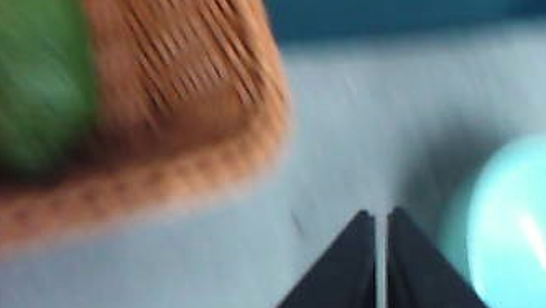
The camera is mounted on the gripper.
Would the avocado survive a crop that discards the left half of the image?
no
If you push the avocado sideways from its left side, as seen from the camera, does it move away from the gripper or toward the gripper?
toward the gripper
